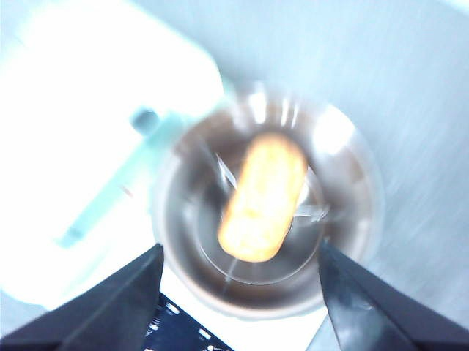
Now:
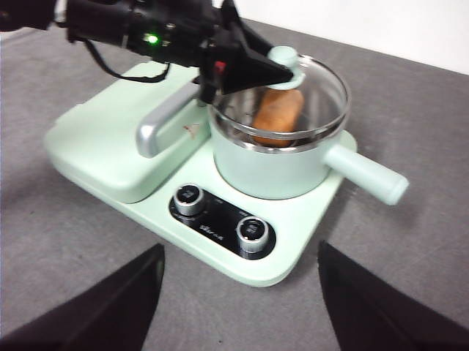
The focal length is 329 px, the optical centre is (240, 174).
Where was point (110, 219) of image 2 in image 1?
hidden
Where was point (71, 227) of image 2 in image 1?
out of view
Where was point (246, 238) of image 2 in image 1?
out of view
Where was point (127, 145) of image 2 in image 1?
[30, 219]
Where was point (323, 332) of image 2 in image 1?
out of view
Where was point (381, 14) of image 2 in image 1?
out of view
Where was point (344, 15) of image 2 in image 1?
out of view
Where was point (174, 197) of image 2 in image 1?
hidden
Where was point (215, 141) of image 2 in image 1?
hidden
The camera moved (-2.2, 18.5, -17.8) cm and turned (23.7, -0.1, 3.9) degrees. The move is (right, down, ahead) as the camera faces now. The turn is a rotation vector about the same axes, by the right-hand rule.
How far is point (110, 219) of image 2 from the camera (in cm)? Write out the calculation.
Match in image 1: hidden, so can't triangulate
Estimated depth ≈ 44.1 cm
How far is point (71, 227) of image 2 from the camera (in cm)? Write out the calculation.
Match in image 1: out of view, so can't triangulate
Estimated depth ≈ 43.4 cm
